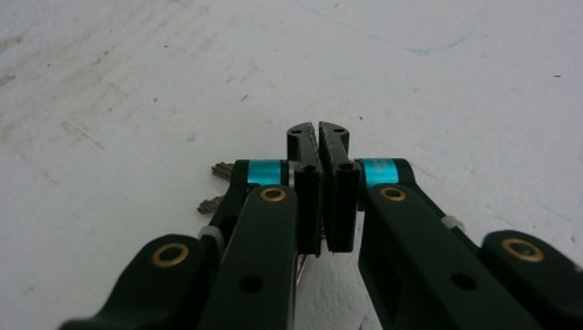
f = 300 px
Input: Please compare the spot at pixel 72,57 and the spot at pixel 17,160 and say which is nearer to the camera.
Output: The spot at pixel 17,160.
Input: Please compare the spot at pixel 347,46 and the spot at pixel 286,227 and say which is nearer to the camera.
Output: The spot at pixel 286,227.
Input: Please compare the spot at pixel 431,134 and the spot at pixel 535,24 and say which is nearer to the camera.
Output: The spot at pixel 431,134.
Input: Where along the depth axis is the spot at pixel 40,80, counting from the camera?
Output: 0.157 m.
